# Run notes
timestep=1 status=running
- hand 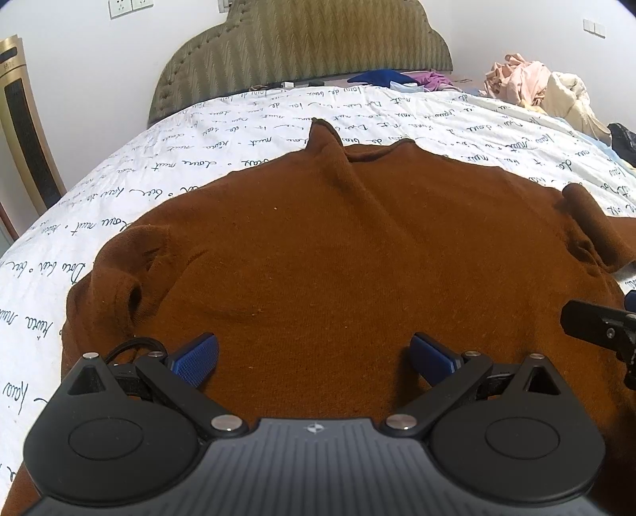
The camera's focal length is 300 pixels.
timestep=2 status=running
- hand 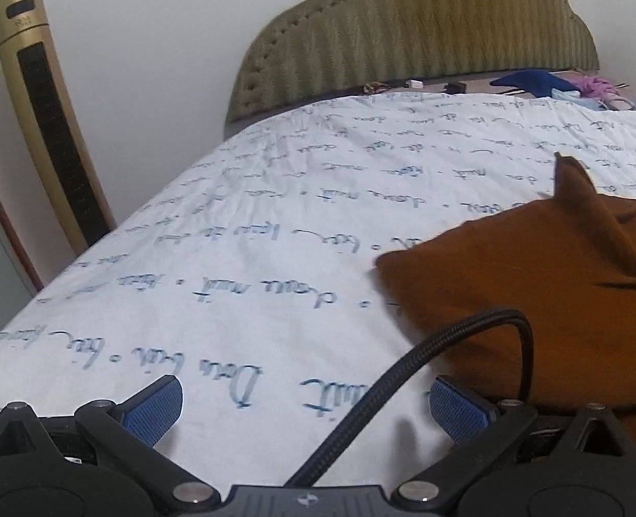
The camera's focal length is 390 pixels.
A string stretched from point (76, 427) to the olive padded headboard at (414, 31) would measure 1380mm.
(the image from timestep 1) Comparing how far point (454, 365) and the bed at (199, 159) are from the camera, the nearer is point (454, 365).
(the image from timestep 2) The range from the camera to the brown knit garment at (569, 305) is 187mm.
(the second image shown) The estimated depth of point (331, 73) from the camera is 1074mm.
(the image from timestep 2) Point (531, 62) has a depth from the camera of 1385mm.
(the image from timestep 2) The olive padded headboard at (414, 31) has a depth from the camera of 1119mm.
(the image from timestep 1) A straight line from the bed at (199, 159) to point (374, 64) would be 1490mm long.
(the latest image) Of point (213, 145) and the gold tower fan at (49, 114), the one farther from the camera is point (213, 145).
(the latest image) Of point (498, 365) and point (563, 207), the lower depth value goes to point (498, 365).
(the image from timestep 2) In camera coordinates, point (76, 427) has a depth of 77mm.
